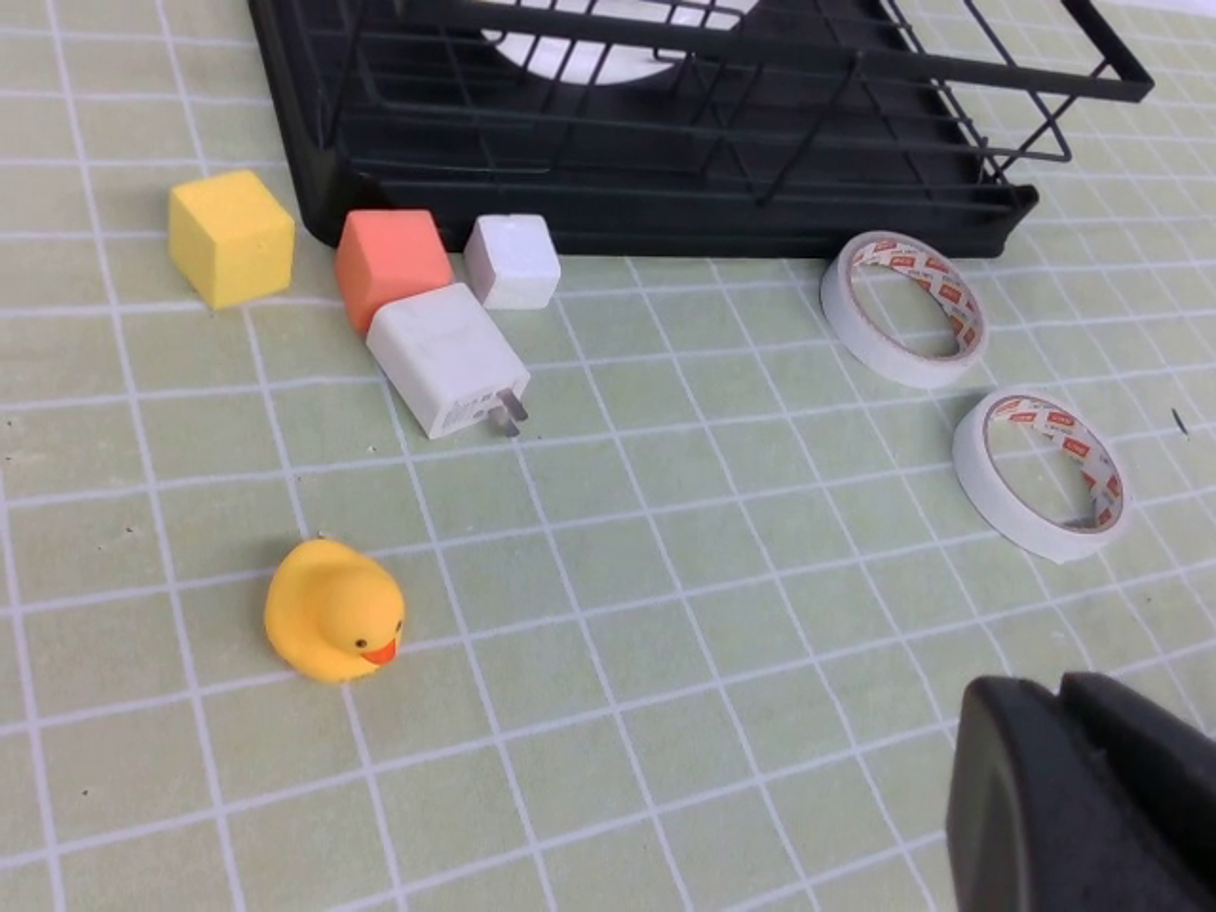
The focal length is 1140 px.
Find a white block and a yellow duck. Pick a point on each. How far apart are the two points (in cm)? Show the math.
White block: pixel (513, 265), depth ≈ 50.5 cm
Yellow duck: pixel (335, 607), depth ≈ 37.5 cm
Gap across the image ≈ 14.4 cm
Depth gap = 50.5 - 37.5 = 13.0 cm
Total distance = √(gap across the image² + depth gap²) = √(14.4² + 13.0²) = 19.4 cm
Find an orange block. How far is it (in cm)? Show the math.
Pixel: (390, 247)
Edges: (338, 279), (441, 245)
Apparent span = √((441 - 338)² + (279 - 245)²) = 108 px
Real span ≈ 4.6 cm
Distance from the camera = focal length · real span / apparent span = 1140 · 4.6 / 108 = 48.6 cm
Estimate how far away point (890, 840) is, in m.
0.442
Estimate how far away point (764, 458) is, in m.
0.530
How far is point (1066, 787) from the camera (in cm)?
8.7
